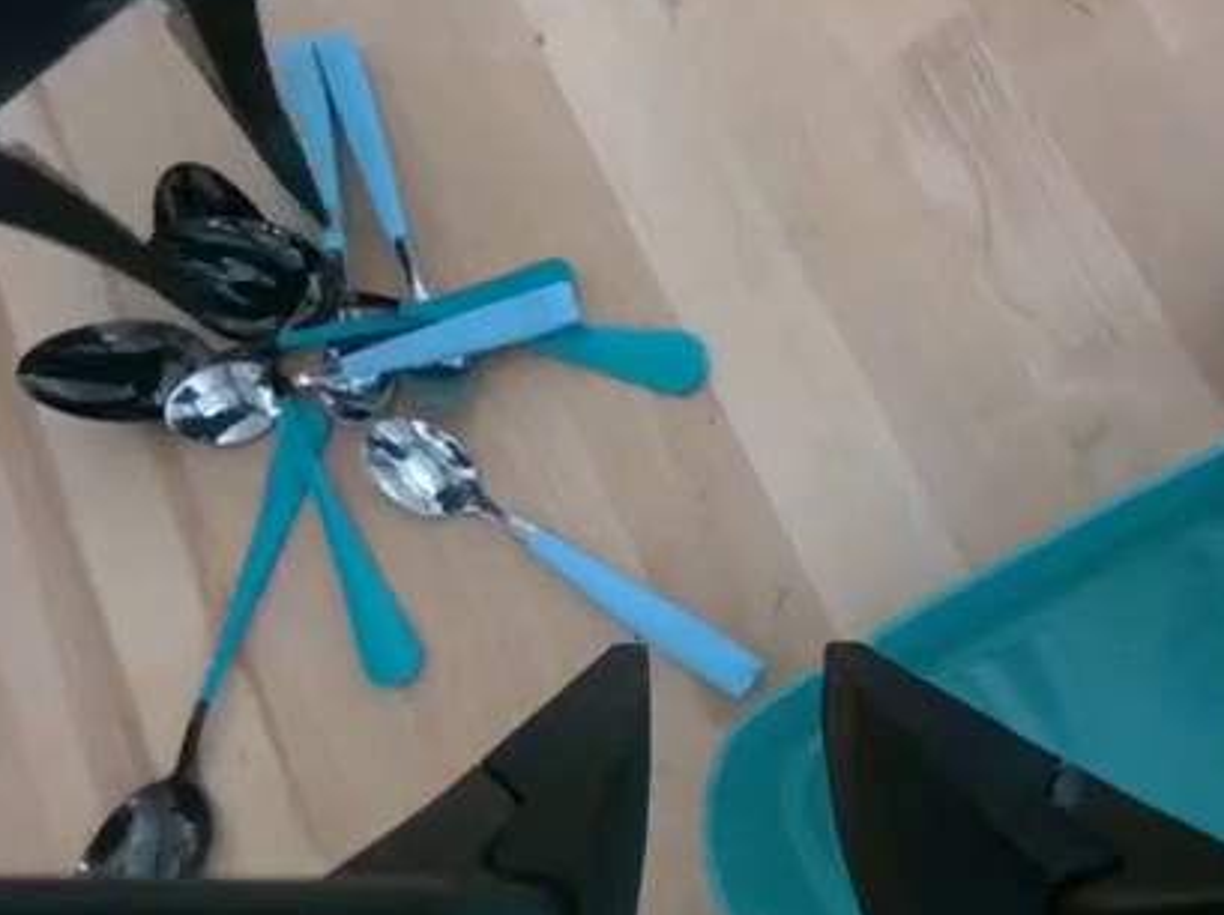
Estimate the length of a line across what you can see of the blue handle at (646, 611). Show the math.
Real span ≈ 9.7 cm
Opposite edges: (510, 521), (752, 681)
Span in the image = sqrt((752 - 510)^2 + (681 - 521)^2) = 290 px
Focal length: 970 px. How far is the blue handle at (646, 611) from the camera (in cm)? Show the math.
Depth = focal length * real span / span in the image = 970 * 9.7 / 290 = 32.4 cm
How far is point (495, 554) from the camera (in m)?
0.334
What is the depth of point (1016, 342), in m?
0.317
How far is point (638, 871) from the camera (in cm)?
9.2
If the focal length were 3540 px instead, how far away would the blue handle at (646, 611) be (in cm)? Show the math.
Depth = focal length * real span / span in the image = 3540 * 9.7 / 290 = 118.4 cm
